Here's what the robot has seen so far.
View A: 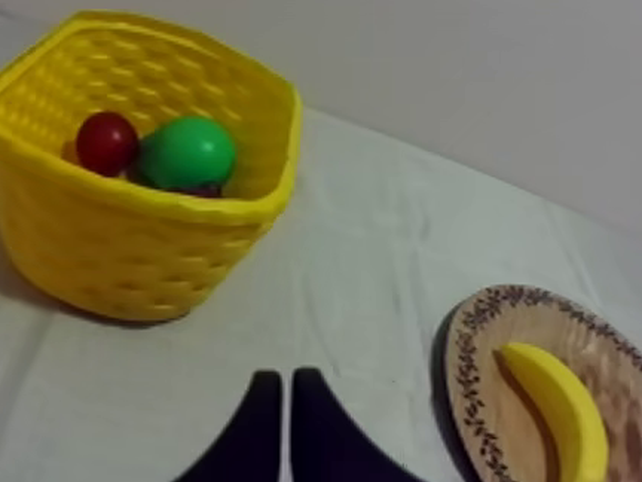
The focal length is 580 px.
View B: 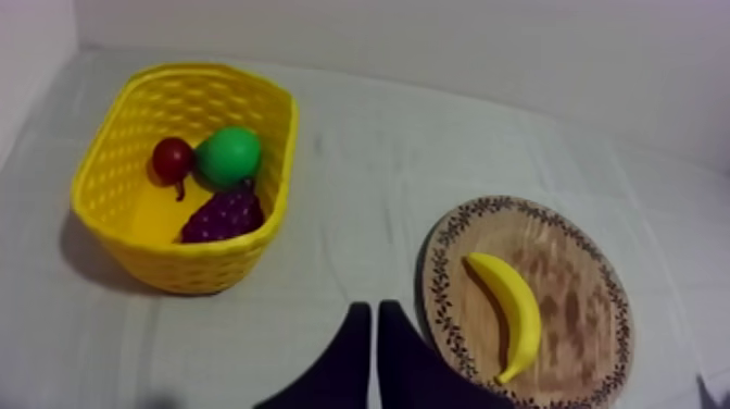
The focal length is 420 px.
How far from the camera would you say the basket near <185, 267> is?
12.1 in

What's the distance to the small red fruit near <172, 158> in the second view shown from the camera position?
16.1 in

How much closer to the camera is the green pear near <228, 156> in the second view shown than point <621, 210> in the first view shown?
14.2 in

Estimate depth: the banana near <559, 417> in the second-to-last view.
15.7 in

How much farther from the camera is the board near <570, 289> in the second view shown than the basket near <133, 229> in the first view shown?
8.7 in

